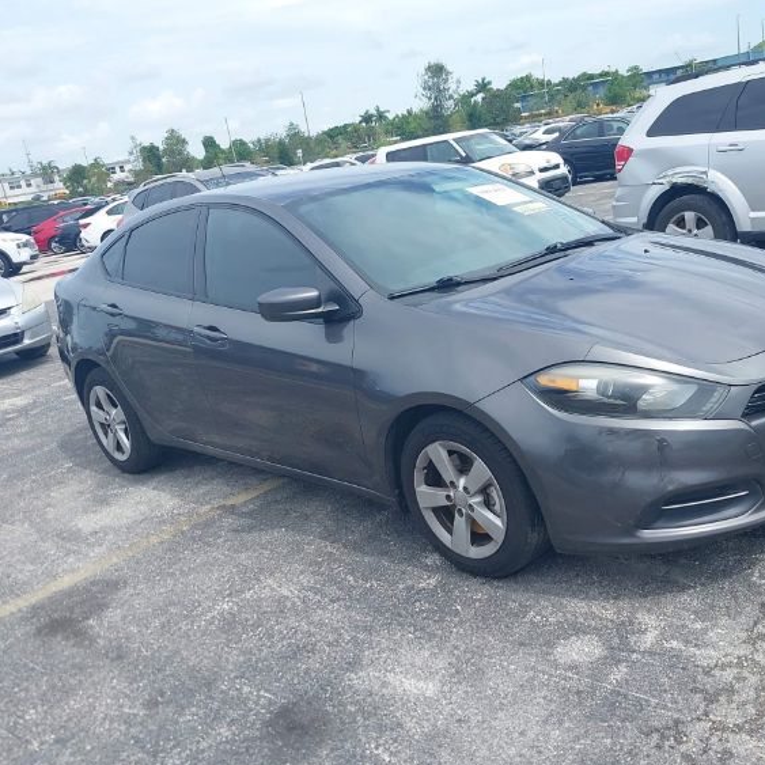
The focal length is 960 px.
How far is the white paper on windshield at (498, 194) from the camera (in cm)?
491.0
